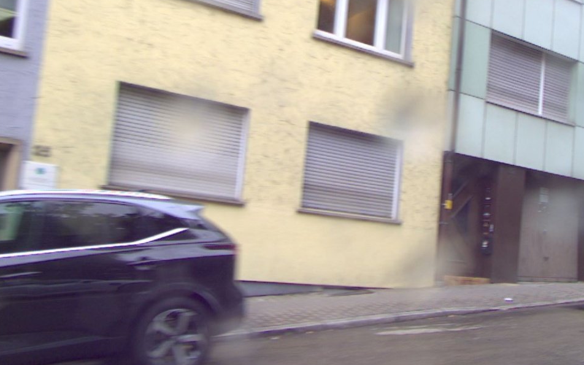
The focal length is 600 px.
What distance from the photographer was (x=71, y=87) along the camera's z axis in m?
7.98

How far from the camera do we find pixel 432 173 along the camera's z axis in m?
11.0

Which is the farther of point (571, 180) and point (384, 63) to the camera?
point (571, 180)

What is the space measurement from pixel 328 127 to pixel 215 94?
2026 millimetres

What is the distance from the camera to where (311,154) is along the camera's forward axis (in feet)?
32.4

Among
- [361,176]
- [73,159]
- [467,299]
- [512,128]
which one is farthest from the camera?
[512,128]

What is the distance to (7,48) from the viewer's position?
762cm

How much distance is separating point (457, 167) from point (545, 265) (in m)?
3.15

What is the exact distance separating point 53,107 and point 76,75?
0.51 m

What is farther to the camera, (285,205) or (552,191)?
(552,191)

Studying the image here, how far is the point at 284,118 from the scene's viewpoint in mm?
9513

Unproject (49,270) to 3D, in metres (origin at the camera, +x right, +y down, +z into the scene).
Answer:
(-1.89, 0.66, 4.79)

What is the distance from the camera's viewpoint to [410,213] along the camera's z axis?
1072 centimetres

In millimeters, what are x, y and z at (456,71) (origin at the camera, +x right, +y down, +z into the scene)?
(3036, -1967, 11076)

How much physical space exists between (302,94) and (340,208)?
191cm

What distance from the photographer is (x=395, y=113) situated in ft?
34.7

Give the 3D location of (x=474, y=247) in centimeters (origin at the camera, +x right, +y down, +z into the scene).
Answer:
(362, 123, 1182)

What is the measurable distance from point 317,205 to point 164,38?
11.2 ft

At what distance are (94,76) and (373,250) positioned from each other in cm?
520

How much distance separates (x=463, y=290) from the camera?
9751 millimetres

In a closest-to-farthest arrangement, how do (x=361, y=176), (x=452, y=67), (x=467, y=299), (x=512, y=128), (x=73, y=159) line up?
(x=73, y=159) → (x=467, y=299) → (x=361, y=176) → (x=452, y=67) → (x=512, y=128)

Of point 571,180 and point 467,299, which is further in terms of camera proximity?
point 571,180

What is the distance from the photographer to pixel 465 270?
11364mm
